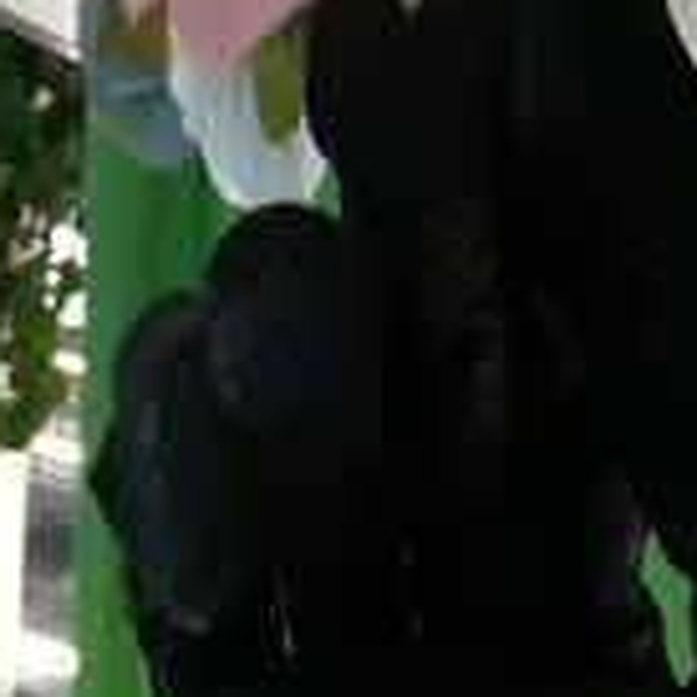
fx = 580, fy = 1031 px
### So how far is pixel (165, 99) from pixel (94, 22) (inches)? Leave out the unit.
0.9

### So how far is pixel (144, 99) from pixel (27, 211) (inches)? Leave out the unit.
118.5

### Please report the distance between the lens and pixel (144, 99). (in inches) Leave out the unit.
7.8

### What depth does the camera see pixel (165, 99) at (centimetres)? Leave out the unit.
19.9

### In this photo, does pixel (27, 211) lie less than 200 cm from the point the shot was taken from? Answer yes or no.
no

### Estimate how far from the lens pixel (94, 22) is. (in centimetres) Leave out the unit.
19.4

